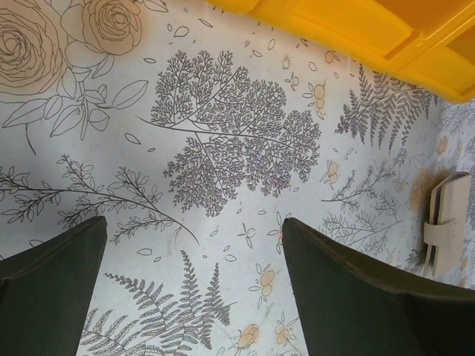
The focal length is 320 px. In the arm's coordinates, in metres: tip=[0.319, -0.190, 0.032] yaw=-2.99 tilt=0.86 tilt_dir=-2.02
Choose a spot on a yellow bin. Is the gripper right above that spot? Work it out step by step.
Yellow bin: at (432, 41)
Where the gripper would land: (169, 209)
Error right in the picture ≈ 0.140 m
Error up in the picture ≈ 0.092 m
Picture right, in the arm's axes = (cos(yaw), sin(yaw)) = (cos(-2.99), sin(-2.99)) = (-0.989, -0.151)
Picture up, in the arm's axes = (-sin(yaw), cos(yaw)) = (0.151, -0.989)
Move = error right × picture right + error up × picture up = 0.140 × (-0.989, -0.151) + 0.092 × (0.151, -0.989) = (-0.125, -0.112) m
New position = tip + move = (0.319, -0.190) + (-0.125, -0.112) = (0.194, -0.302) m
Length of the move = √((-0.125)² + (-0.112)²) = 0.168 m
Lined up (within 0.02 m)? 0.168 ≥ 0.02, so no
